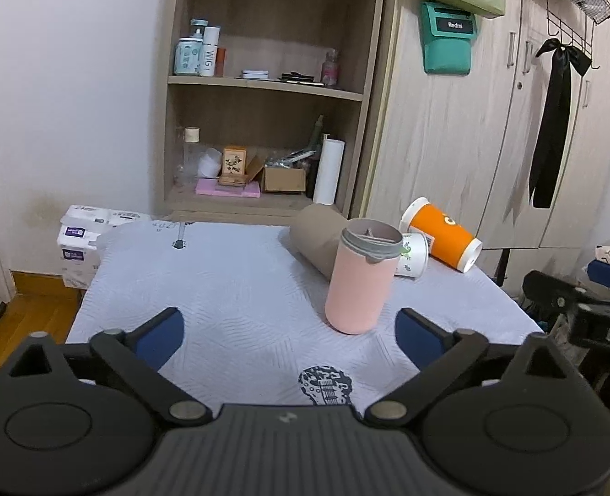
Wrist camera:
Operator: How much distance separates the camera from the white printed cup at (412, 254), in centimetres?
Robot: Roughly 44.5 centimetres
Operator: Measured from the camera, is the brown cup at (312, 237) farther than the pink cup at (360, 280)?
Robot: Yep
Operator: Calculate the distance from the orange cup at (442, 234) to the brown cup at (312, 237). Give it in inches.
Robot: Roughly 9.1 inches
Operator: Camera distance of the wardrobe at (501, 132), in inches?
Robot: Roughly 30.8 inches
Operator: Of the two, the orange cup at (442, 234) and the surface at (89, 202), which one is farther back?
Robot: The surface at (89, 202)
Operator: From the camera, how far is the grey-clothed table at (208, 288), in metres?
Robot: Roughly 0.385 metres
